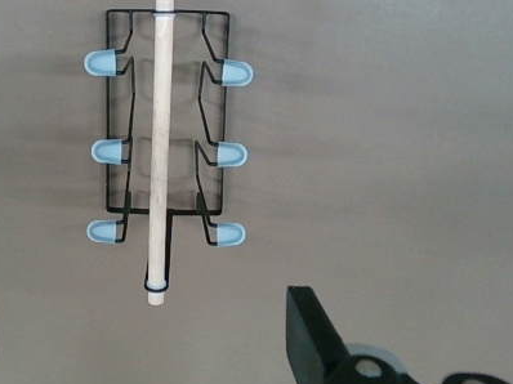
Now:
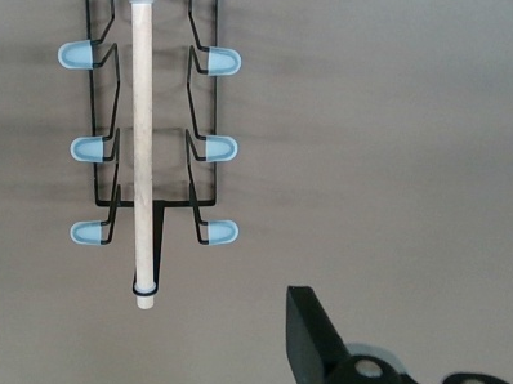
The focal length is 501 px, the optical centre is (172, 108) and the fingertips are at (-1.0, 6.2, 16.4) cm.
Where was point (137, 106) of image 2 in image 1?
[156, 110]
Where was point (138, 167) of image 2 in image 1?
[155, 168]
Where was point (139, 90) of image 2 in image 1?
[159, 96]
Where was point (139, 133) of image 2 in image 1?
[158, 136]
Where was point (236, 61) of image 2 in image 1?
[248, 73]
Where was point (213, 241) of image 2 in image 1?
[221, 243]
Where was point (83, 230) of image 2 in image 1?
[98, 228]
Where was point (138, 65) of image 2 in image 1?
[159, 72]
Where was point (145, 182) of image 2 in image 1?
[160, 182]
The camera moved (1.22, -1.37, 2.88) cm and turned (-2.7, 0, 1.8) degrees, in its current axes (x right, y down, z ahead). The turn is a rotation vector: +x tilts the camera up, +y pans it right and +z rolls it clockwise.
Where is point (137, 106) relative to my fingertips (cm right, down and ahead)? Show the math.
Match in image 1: (156, 110)
Lens distortion: small
Corrected for the turn = (156, 110) rotated by (2.7, 0, -1.8) degrees = (156, 87)
Disparity in x = 156 - 137 = 19 px
Pixels from centre = 156 - 172 = -16 px
Depth = (focal length * move right - pixels from centre * move ahead) / disparity = (501 * 1.22 - (-16) * 2.88) / 19 = (611.22 - (-46.08)) / 19 = 657.3 / 19 = 34.6 cm
Right of the camera = (x - centre x) * depth / focal length = (137 - 172) * 34.6 / 501 = -2.4 cm
Down from the camera = (y - centre y) * depth / focal length = (106 - 108) * 34.6 / 501 = -0.1 cm
From the fingertips = (right, down, depth) - fingertips = (-2.4, -0.1, 34.6) - (-1.0, 6.2, 16.4) = (-1.4, -6.3, 18.2) cm
Between the fingers? no
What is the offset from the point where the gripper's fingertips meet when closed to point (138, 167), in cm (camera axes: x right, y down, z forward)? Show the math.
Match in image 1: (155, 168)
Lens distortion: small
Corrected for the turn = (155, 168) rotated by (2.7, 0, -1.8) degrees = (157, 145)
Disparity in y = 145 - 167 = -22 px
Pixels from centre = 145 - 108 = 37 px
Depth = (focal length * move down - pixels from centre * move ahead) / disparity = (501 * (-1.37) - 37 * 2.88) / (-22) = (-686.37 - 106.56) / (-22) = -792.93 / (-22) = 36.0 cm
Right of the camera = (x - centre x) * depth / focal length = (138 - 172) * 36.0 / 501 = -2.4 cm
Down from the camera = (y - centre y) * depth / focal length = (167 - 108) * 36.0 / 501 = 4.2 cm
From the fingertips = (right, down, depth) - fingertips = (-2.4, 4.2, 36.0) - (-1.0, 6.2, 16.4) = (-1.4, -2.0, 19.6) cm
Between the fingers? no
